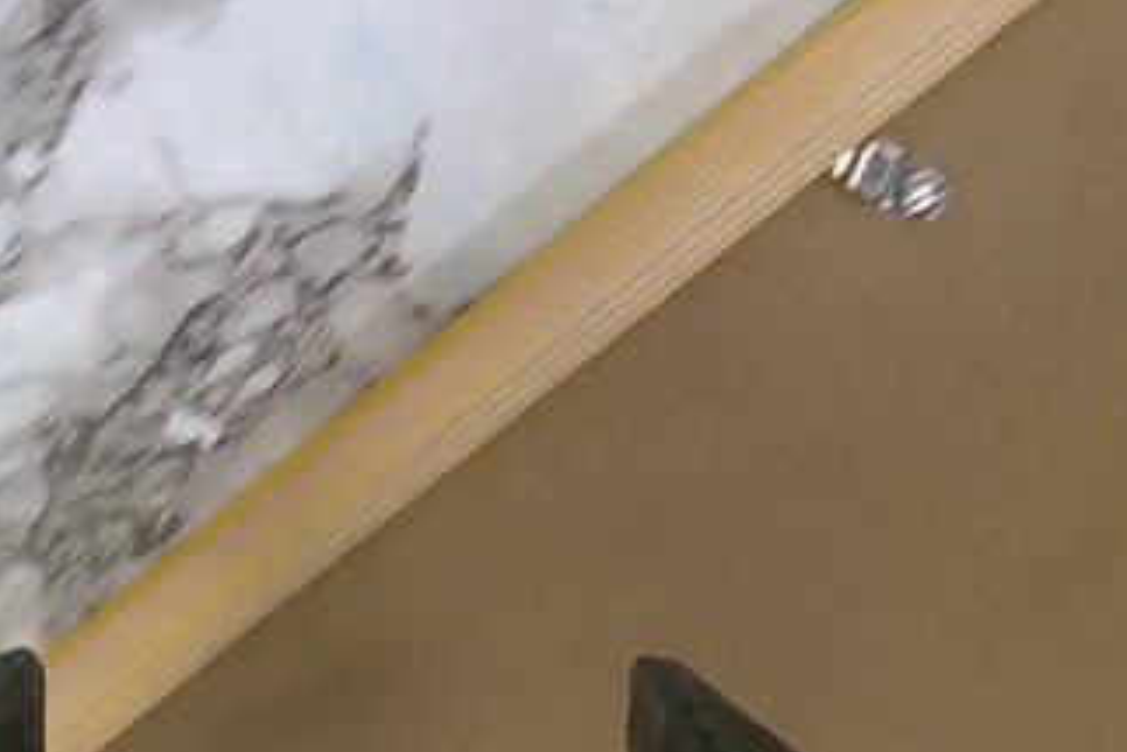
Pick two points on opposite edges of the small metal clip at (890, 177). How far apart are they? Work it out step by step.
Actual size ≈ 1.7 cm
Edges: (847, 153), (945, 207)
Apparent size = sqrt((945 - 847)^2 + (207 - 153)^2) = 112 px
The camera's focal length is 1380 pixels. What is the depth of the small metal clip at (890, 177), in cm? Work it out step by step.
Depth = focal length * actual size / apparent size = 1380 * 1.7 / 112 = 20.9 cm
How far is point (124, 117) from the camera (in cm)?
20.8
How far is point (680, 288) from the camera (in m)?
0.206
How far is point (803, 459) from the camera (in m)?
0.212
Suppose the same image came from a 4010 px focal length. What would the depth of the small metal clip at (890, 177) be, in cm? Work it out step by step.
Depth = focal length * actual size / apparent size = 4010 * 1.7 / 112 = 60.9 cm
